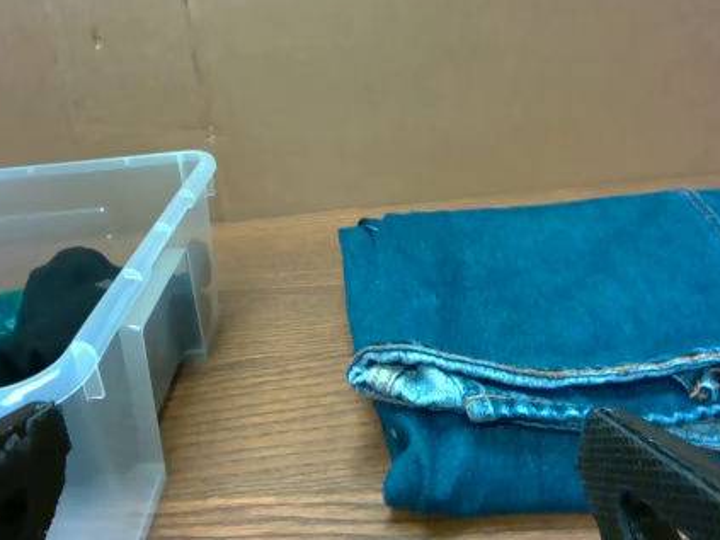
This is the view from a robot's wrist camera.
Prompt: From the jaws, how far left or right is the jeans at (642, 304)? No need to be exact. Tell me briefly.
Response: Close to 19 centimeters to the right.

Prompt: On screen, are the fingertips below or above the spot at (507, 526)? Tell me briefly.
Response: The fingertips appear above the spot at (507, 526) in the image.

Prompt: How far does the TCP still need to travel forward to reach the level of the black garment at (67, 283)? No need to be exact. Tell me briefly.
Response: 27 centimeters forward.

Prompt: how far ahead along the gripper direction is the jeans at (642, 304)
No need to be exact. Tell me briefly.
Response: The jeans at (642, 304): 21 centimeters.

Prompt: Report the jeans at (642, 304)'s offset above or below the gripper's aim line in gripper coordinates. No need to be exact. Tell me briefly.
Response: You'd move 11 centimeters down.

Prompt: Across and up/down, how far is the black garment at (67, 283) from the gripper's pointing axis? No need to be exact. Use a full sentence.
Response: It's 18 centimeters to the left and 13 centimeters down in the gripper's frame.

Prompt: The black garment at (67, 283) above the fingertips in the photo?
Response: Yes.

